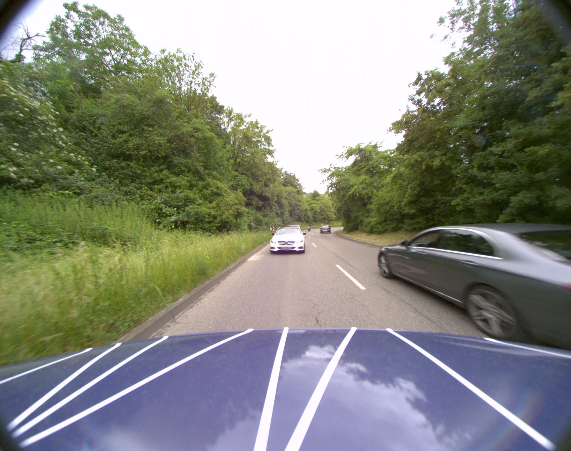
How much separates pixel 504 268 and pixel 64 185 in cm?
1360

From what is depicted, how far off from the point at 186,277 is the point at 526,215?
1056 cm

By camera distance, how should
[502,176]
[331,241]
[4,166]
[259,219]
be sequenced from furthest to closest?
[259,219] > [331,241] > [4,166] > [502,176]

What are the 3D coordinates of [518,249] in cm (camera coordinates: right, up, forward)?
(277, -26, 239)

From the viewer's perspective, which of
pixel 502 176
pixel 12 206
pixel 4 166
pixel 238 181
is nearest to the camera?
pixel 502 176

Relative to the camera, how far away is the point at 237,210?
1417 centimetres

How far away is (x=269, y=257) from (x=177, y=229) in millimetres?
5795

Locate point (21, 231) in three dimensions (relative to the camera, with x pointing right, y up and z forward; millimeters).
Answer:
(-7181, -91, 5434)

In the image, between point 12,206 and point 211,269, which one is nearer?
point 211,269

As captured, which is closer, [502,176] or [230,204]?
[502,176]

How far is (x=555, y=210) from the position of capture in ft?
16.6

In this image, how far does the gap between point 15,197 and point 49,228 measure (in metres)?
2.97

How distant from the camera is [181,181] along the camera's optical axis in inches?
482

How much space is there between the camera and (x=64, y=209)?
7536mm

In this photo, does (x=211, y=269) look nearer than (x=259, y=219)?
Yes

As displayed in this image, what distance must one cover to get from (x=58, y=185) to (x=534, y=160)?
53.4 feet

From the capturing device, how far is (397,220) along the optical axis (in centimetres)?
1521

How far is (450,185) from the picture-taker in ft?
30.2

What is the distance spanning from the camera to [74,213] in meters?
7.39

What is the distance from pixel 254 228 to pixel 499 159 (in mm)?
19528

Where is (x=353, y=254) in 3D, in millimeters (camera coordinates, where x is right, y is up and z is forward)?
(3586, -1430, 10673)

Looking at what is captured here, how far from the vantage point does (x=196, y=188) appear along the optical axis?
44.3 ft

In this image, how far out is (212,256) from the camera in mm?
6587
